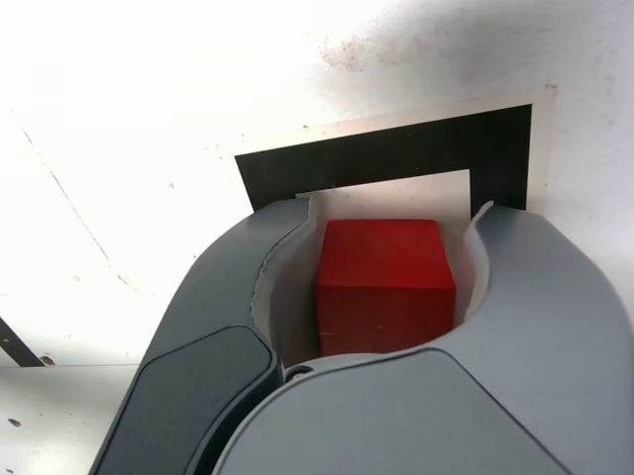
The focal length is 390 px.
camera-to-point at (109, 260) minus camera-to-point at (233, 87) in meters? Answer in a sentence. -> My estimate is 0.052 m.
